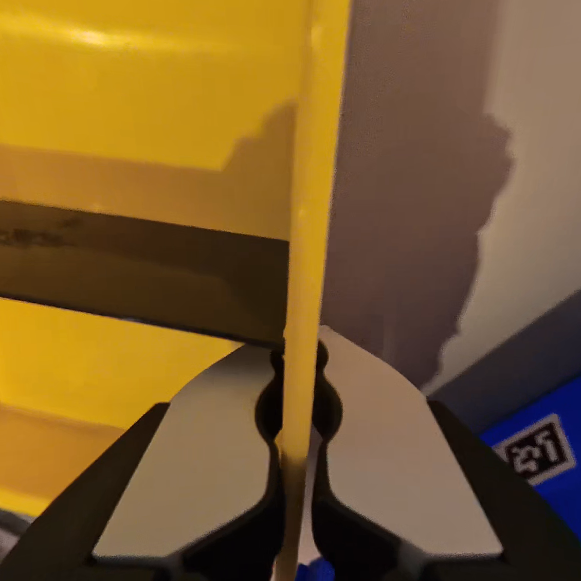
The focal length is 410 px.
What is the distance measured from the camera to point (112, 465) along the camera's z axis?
76 millimetres

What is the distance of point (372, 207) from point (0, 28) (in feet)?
0.472

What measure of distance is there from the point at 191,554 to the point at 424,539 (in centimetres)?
3.7

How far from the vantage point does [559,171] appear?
14.1 cm

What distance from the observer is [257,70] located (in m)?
0.149

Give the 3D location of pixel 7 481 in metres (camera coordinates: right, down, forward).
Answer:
(-0.143, 0.098, 0.200)

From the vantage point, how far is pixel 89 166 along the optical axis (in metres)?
0.174

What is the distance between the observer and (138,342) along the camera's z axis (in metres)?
0.195

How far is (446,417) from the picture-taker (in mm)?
88

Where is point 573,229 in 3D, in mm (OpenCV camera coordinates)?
(98, -19, 146)

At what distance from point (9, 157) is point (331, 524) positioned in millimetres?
189

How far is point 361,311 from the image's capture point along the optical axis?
0.179 meters

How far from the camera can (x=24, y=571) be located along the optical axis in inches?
2.24

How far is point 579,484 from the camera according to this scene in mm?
124

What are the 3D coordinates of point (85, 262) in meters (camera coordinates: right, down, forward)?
(-0.064, -0.007, 0.136)
